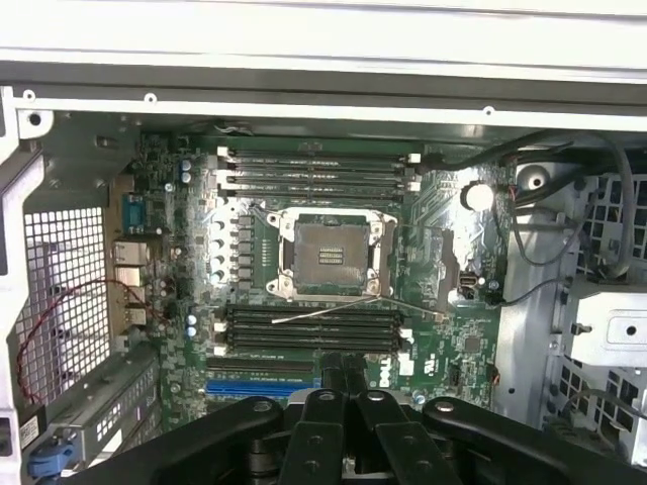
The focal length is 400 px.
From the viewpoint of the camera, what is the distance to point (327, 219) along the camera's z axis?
0.314 metres

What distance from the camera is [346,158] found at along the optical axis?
308 millimetres

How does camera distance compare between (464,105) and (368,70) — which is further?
(368,70)

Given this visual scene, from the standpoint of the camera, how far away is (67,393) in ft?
0.803

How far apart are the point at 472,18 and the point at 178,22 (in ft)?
0.767

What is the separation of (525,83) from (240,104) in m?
0.115

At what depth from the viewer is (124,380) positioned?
0.286 m

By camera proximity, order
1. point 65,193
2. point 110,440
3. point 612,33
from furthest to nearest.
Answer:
point 612,33 > point 110,440 > point 65,193

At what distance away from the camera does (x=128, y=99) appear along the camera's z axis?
161mm

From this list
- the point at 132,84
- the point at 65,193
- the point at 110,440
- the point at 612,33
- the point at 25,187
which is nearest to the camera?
the point at 132,84

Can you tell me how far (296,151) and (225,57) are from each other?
0.322ft

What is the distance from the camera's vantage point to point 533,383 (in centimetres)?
35.2

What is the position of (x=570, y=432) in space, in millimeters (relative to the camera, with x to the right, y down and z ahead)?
(181, 135, 287)

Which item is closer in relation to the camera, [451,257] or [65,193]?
[65,193]

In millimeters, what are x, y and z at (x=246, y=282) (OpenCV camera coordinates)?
(-61, 28, 321)

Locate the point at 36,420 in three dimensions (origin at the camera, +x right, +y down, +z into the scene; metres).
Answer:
(-0.147, 0.089, 0.202)

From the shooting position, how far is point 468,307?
32.6 cm

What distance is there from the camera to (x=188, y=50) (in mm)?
316

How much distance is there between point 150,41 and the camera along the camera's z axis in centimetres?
31.5

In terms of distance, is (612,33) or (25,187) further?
(612,33)

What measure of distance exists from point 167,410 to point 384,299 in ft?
0.691

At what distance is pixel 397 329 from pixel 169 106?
23.5 cm

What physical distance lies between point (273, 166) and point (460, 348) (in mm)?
214
